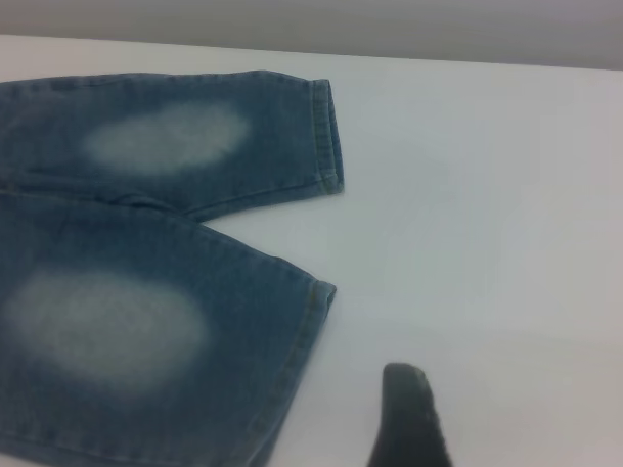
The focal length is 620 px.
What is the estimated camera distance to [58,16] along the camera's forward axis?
837 mm

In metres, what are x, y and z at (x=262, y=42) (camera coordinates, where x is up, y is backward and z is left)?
(0.252, -0.824, 0.065)

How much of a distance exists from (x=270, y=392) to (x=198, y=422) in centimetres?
5.4

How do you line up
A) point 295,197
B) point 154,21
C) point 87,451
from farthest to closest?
point 154,21
point 295,197
point 87,451

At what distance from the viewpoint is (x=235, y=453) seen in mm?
424

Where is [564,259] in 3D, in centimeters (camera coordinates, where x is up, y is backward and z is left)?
(-2.2, -54.2, -21.8)

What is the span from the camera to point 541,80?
0.705m

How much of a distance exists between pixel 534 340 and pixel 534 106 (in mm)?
294

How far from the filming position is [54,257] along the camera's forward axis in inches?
21.26

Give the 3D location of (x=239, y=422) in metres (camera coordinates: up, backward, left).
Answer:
(-0.133, -0.437, 0.050)

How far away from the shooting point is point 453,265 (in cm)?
54.0

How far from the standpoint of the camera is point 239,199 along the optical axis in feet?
1.953

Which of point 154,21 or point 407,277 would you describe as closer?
point 407,277

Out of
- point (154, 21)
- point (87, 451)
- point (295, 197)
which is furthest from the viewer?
point (154, 21)

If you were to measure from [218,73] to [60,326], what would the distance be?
37.1 cm

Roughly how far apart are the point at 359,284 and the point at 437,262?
0.239 ft

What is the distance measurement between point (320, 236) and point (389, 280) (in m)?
0.077

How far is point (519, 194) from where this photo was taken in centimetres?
59.3

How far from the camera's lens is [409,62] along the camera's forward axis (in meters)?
0.739

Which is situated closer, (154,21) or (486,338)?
(486,338)

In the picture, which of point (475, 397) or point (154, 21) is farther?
point (154, 21)

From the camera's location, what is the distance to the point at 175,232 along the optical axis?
551mm

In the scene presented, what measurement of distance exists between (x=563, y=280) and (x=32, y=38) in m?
0.694
